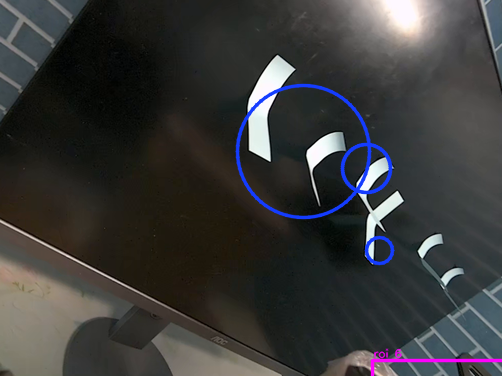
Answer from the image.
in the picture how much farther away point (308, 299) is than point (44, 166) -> 20.4 centimetres
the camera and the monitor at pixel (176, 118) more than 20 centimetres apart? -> Yes
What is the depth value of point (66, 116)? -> 20.2 centimetres
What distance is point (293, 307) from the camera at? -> 41.3 centimetres
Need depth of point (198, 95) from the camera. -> 23.4 centimetres
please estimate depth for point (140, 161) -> 24.2 centimetres
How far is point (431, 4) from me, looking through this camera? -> 27.1 centimetres
